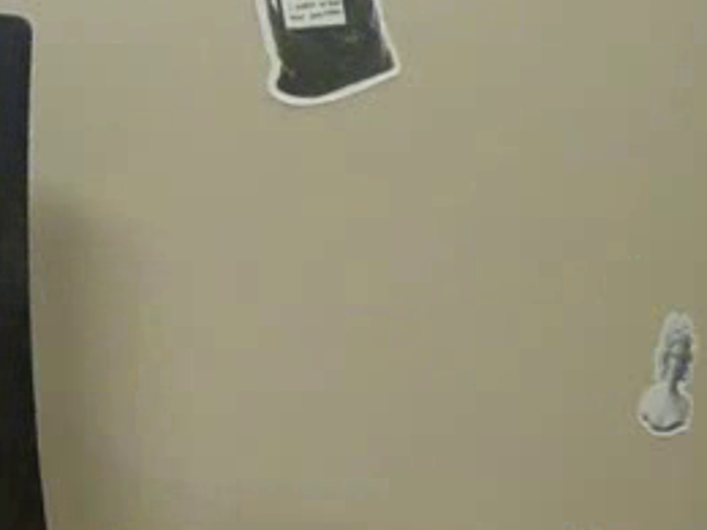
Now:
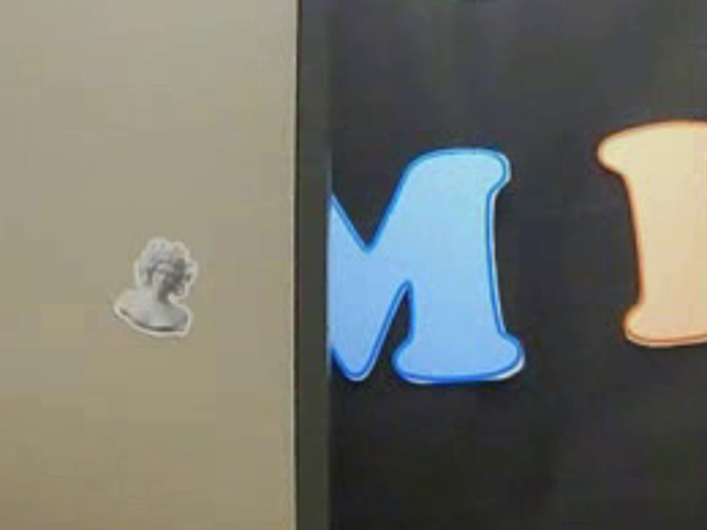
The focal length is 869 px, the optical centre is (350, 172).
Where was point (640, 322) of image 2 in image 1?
out of view
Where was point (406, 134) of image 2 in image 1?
hidden
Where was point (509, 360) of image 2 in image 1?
out of view
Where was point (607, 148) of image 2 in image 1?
out of view
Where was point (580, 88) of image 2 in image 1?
out of view
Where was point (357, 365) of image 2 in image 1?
hidden
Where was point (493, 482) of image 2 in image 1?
out of view
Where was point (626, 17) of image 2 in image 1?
out of view
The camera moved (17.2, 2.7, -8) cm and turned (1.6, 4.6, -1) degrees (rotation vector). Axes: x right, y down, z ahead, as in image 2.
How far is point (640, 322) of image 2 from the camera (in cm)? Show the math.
Same point in image 1: out of view, so can't triangulate
Estimated depth ~ 96.9 cm
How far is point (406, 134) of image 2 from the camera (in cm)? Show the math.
Same point in image 1: hidden, so can't triangulate
Estimated depth ~ 105.7 cm
